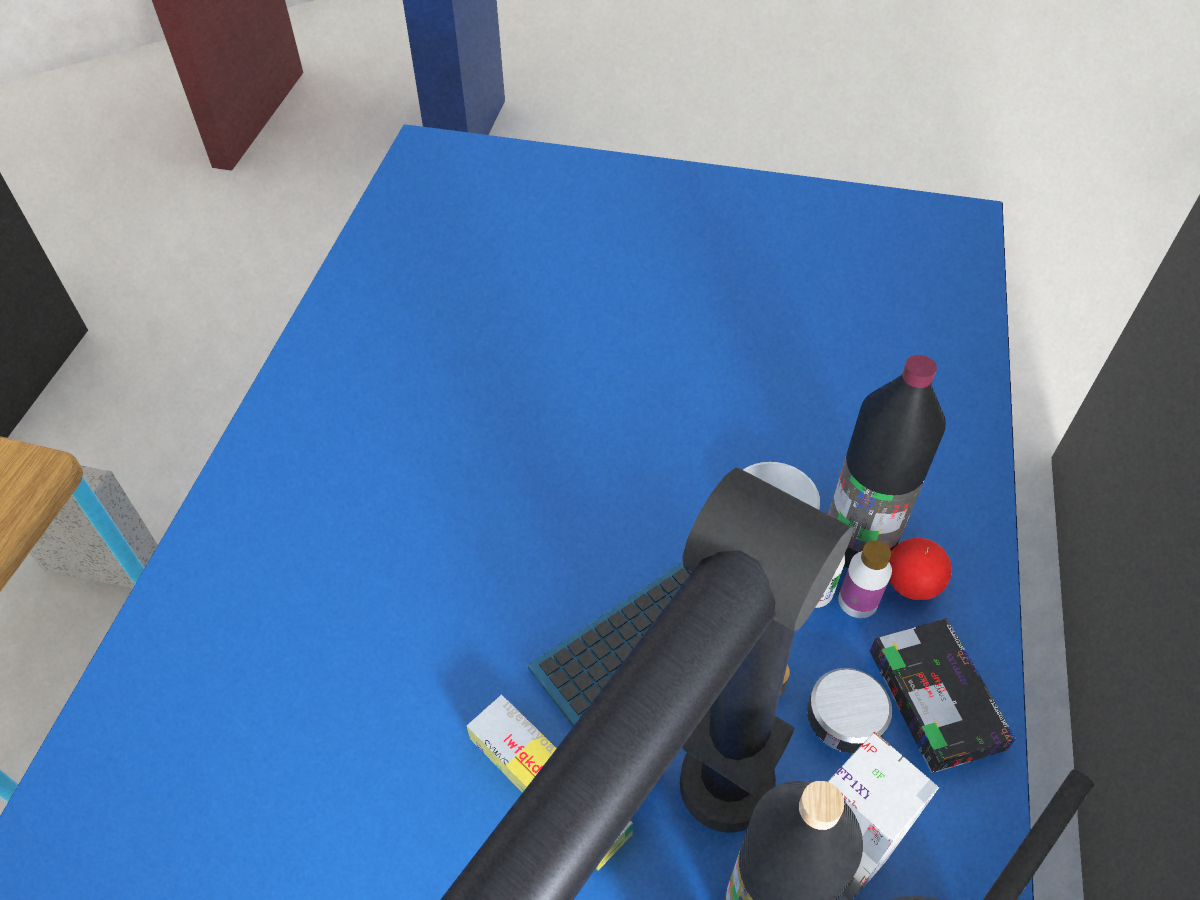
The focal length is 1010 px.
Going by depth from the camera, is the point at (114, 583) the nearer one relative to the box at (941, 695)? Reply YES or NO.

NO

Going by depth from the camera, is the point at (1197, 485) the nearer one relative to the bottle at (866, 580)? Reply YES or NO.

NO

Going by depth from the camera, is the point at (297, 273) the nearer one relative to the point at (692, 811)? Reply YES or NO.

NO

